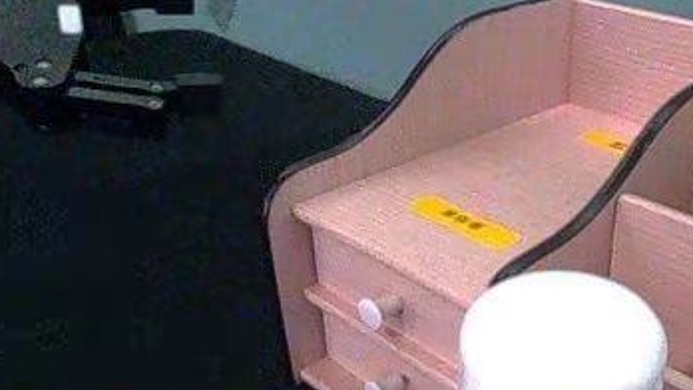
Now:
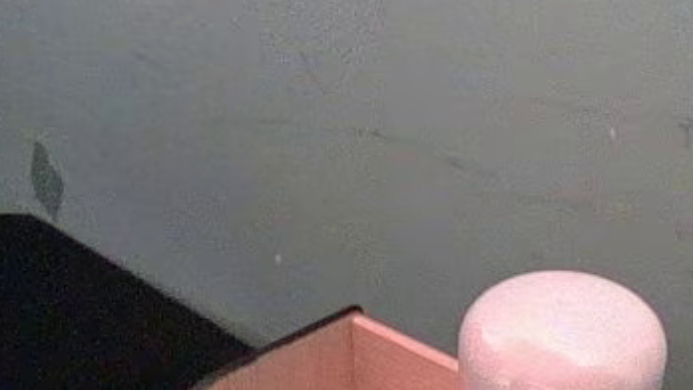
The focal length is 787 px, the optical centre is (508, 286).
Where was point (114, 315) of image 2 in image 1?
[296, 92]
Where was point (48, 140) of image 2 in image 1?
out of view
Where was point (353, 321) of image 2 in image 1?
[576, 0]
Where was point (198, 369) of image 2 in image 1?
hidden
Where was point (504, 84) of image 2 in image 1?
out of view
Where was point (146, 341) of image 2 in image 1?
[329, 109]
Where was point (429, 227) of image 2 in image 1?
out of view
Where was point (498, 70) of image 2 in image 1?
out of view
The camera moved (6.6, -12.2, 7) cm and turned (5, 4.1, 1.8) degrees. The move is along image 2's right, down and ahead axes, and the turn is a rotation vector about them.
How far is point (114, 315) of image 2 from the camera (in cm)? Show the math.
Same point in image 1: (296, 92)
Lens distortion: small
Without the rotation = (296, 92) rotated by (-5, -4.1, -1.8) degrees = (234, 168)
Shift in y = 168 − 315 = -147 px
Pixels from centre = 168 − 286 = -118 px
Depth = (focal length × move down − pixels from centre × move ahead) ÷ shift = (787 × (-12.2) − (-118) × 7) ÷ (-147) = (-9601.4 − (-826)) ÷ (-147) = -8775.4 ÷ (-147) = 59.7 cm
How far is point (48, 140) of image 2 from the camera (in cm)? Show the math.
Same point in image 1: out of view, so can't triangulate
Estimated depth ≈ 67.0 cm
